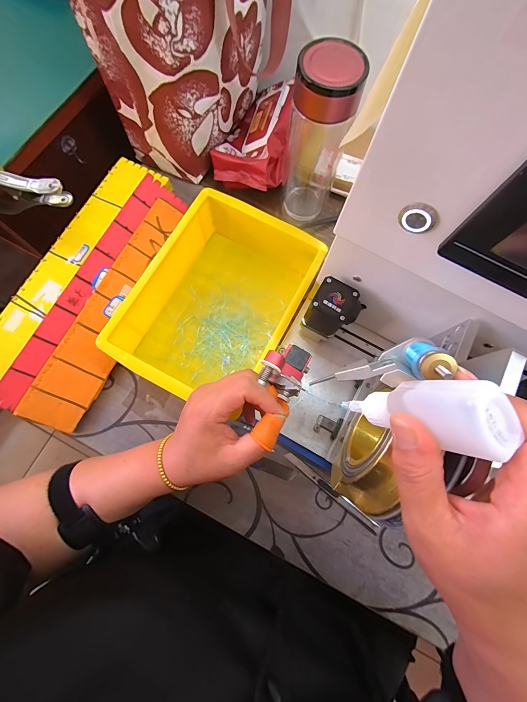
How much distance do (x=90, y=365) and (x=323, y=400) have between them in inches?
11.76

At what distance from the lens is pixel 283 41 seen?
36.9cm

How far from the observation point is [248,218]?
399 mm

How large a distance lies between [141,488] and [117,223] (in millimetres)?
338

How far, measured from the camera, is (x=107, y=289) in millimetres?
384

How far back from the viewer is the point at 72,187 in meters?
0.500

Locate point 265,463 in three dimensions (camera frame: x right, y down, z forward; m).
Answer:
(0.003, 0.142, 0.371)

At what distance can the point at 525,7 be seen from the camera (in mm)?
96

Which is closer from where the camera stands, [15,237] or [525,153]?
[525,153]

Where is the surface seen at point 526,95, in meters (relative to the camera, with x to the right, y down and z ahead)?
(0.100, -0.098, 0.112)

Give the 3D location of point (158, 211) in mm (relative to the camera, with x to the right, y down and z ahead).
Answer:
(-147, -196, 412)

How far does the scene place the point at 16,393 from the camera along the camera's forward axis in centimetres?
35.6

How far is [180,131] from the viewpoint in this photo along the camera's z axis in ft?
1.287

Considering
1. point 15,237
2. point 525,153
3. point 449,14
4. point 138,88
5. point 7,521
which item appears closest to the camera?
point 449,14

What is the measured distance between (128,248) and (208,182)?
18.1 centimetres

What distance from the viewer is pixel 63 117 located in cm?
42.3

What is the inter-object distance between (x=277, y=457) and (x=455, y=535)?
0.247m

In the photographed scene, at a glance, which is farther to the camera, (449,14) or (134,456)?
(134,456)

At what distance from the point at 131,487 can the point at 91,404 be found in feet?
0.524

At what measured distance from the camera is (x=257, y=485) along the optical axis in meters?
0.365

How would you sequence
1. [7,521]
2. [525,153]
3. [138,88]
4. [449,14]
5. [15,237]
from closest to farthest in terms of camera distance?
[449,14] < [525,153] < [7,521] < [138,88] < [15,237]

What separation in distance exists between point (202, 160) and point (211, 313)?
0.236m
